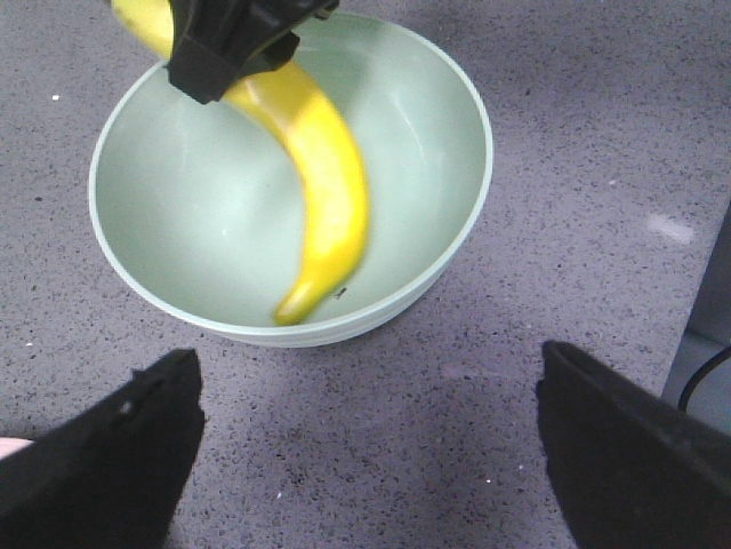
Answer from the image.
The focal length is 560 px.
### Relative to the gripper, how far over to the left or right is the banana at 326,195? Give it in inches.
left by 0.7 inches

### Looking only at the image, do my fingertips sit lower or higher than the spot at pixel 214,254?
lower

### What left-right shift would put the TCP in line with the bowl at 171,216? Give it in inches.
left by 4.1 inches

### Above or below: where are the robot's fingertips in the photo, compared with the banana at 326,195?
below

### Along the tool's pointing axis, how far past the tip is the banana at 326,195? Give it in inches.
7.8 inches

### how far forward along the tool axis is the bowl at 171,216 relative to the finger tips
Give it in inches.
7.9 inches

